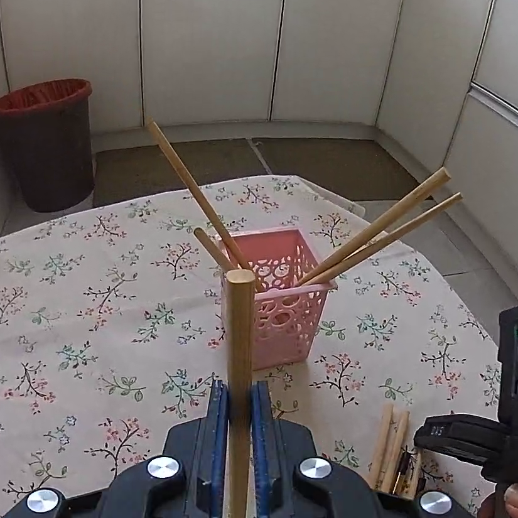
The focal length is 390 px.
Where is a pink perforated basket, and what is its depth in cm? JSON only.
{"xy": [285, 322], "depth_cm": 30.4}
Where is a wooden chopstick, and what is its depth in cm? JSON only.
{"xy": [338, 254], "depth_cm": 26.4}
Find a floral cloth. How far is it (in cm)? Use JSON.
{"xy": [83, 339], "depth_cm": 35.4}
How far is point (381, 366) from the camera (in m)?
0.355
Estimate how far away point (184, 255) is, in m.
0.434
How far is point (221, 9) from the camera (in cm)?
85.4
